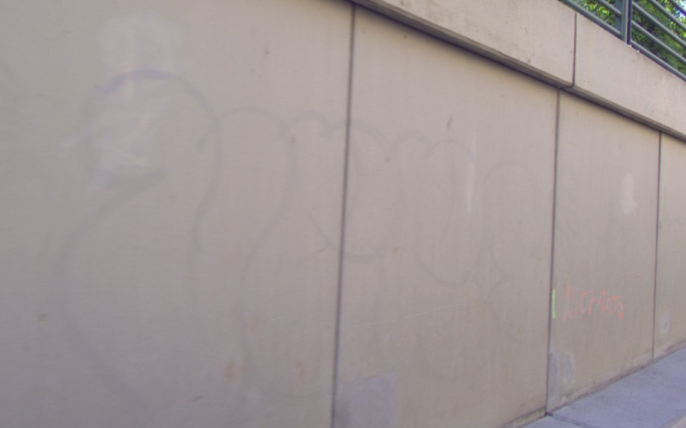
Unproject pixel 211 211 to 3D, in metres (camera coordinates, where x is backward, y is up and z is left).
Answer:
(-2.25, 0.01, 0.50)

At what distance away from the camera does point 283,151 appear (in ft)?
8.22

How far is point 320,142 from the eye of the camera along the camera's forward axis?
8.67 ft

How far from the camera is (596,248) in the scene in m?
4.59

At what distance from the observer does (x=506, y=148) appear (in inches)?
145

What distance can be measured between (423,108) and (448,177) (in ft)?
1.30

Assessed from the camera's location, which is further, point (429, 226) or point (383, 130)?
point (429, 226)

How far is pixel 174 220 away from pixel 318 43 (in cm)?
100

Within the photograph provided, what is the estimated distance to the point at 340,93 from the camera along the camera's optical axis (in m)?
2.71

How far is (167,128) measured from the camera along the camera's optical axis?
6.95 ft

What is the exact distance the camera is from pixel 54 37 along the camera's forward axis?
1807 millimetres

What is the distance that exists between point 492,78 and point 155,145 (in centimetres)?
223

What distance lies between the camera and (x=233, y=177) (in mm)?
2320

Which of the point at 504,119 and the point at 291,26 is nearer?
the point at 291,26

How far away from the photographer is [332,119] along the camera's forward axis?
2.69m

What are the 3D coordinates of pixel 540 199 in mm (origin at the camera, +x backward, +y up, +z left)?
(-3974, 95, -1259)

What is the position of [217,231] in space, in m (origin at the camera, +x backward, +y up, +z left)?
(-2.24, -0.06, 0.48)

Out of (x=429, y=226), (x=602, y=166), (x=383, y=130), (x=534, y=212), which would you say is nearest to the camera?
(x=383, y=130)

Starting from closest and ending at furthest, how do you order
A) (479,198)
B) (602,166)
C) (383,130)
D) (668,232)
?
1. (383,130)
2. (479,198)
3. (602,166)
4. (668,232)

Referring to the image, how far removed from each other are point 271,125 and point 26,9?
992 millimetres

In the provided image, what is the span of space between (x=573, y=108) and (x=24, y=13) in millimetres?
3636

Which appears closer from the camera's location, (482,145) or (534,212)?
(482,145)

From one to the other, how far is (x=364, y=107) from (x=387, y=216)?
0.52 meters
